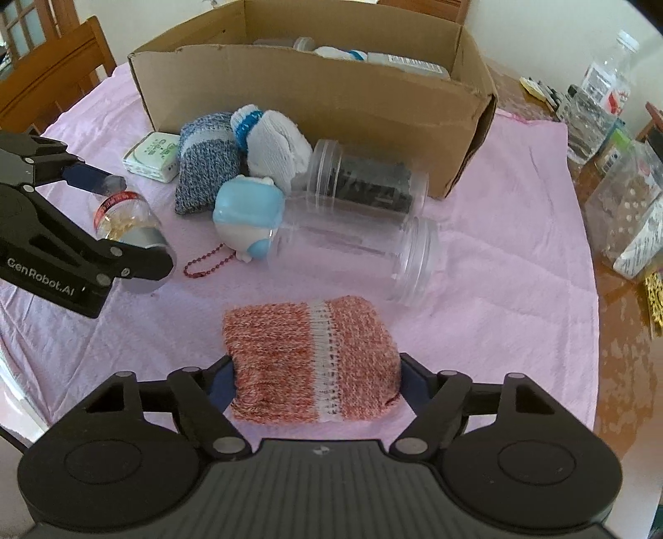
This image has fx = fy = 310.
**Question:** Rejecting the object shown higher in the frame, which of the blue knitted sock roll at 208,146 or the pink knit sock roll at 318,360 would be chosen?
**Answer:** The pink knit sock roll.

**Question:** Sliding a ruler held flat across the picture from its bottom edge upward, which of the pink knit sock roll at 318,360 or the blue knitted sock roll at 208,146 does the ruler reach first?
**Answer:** The pink knit sock roll.

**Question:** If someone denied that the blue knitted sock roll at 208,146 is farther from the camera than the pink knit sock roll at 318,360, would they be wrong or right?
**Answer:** Wrong.

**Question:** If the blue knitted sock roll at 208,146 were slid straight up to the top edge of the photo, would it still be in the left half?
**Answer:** Yes.

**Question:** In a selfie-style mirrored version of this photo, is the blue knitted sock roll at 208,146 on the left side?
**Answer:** No.

